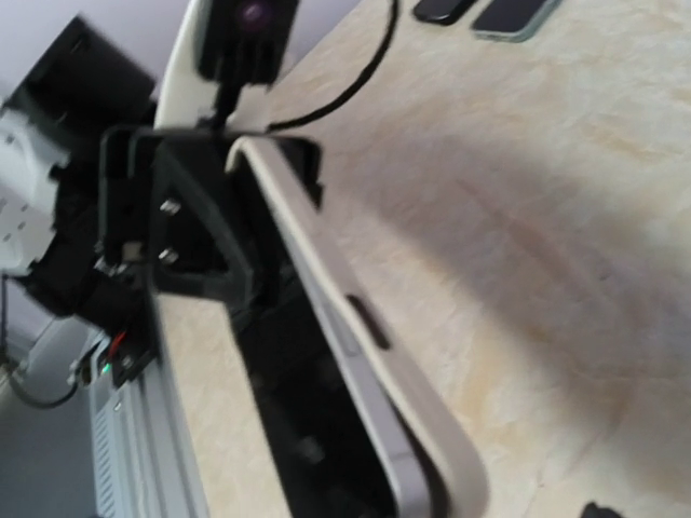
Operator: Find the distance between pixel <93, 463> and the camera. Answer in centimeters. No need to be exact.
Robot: ~50 cm
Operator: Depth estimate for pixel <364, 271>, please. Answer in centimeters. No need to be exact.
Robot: ~41 cm
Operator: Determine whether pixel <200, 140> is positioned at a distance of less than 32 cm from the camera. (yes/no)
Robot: yes
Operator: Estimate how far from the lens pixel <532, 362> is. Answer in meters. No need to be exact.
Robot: ~0.28 m
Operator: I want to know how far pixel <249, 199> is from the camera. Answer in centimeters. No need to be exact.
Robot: ~19 cm
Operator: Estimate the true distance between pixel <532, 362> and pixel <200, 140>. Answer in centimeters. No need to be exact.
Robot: ~20 cm
